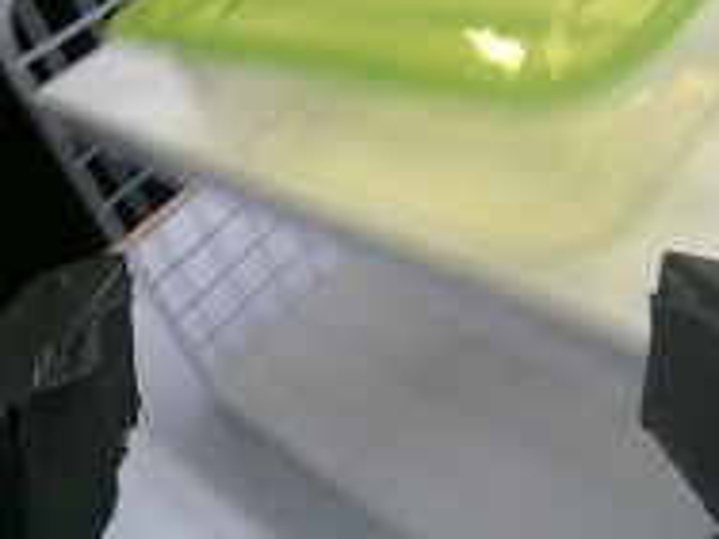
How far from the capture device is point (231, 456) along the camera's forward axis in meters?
0.435

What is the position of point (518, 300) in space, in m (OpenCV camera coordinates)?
(0.036, 0.007, 0.192)

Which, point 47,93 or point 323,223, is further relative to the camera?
point 47,93

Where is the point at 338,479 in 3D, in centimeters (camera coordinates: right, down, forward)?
(-1.1, 10.1, 39.9)

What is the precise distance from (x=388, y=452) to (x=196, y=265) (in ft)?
0.693

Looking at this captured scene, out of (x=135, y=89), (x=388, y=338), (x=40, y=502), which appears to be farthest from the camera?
(x=388, y=338)

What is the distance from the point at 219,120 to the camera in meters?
0.273

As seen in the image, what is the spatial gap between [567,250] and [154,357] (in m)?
0.359

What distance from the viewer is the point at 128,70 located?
1.083 ft

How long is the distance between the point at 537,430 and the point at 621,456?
1.52 inches

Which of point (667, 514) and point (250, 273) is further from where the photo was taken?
point (250, 273)

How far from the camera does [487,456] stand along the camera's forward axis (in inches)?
15.08

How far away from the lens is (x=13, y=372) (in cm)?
7.2

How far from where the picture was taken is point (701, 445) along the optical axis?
3.54 inches

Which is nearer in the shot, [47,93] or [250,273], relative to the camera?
[47,93]

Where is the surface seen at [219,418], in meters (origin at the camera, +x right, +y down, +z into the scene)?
(-0.077, 0.082, 0.455)

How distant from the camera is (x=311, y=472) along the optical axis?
0.412 m

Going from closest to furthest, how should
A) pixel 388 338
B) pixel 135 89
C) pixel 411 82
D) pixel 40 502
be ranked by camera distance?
pixel 40 502 → pixel 411 82 → pixel 135 89 → pixel 388 338

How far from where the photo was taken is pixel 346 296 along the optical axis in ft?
1.588

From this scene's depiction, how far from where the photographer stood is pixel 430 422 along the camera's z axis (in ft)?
1.331

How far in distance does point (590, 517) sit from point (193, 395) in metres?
0.230

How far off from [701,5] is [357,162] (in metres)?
0.096

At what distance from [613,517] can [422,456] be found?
9.0 cm
